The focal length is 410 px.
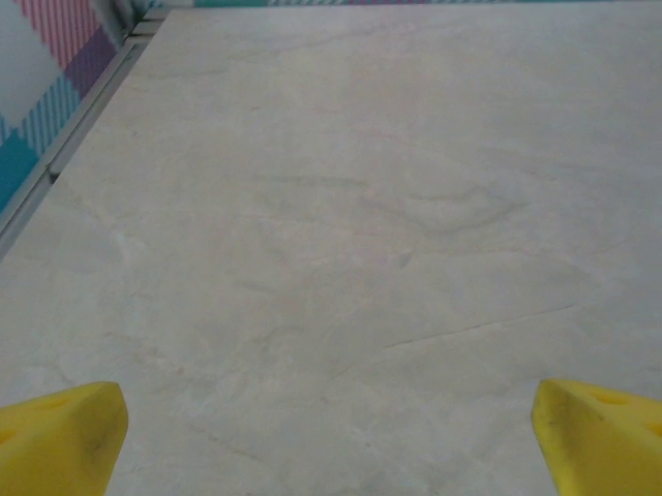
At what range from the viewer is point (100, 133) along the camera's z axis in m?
0.32

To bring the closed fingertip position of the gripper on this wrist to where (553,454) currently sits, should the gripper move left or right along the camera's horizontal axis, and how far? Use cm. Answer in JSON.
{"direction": "right", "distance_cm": 4.8}

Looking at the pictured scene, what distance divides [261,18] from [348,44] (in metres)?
0.10

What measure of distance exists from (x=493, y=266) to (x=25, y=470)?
215mm

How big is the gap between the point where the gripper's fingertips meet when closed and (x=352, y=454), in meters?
0.10

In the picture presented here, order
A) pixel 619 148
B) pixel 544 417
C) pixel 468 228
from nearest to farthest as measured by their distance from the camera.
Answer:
pixel 544 417
pixel 468 228
pixel 619 148

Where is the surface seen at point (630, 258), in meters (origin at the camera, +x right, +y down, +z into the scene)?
(0.166, 0.005, 0.219)

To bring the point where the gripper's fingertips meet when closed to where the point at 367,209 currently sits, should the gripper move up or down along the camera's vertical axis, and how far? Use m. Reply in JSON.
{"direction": "up", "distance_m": 0.060}

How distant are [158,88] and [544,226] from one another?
0.32 m

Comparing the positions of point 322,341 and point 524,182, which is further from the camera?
point 524,182

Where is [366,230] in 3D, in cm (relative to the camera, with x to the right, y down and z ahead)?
(2.5, -1.1, 24.5)

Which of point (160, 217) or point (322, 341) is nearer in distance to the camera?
point (322, 341)

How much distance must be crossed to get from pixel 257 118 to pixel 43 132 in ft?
0.74

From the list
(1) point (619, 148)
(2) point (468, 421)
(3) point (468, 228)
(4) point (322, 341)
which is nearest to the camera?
(2) point (468, 421)

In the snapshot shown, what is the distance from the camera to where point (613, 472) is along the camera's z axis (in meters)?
0.07

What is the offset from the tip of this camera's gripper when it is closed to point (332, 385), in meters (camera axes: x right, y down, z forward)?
(0.003, 0.031, 0.105)

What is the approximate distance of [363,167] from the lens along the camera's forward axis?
0.27 m

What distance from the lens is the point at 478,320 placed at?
0.682 feet

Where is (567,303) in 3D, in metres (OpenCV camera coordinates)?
(0.125, 0.028, 0.209)

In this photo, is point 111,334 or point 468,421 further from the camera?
point 111,334

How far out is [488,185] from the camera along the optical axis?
0.837 ft

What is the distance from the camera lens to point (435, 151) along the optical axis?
0.903ft

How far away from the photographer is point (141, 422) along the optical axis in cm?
19.7

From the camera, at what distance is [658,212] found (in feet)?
0.76

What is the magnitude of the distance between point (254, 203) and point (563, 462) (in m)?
0.22

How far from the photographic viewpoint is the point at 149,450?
0.19m

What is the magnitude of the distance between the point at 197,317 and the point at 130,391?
0.159ft
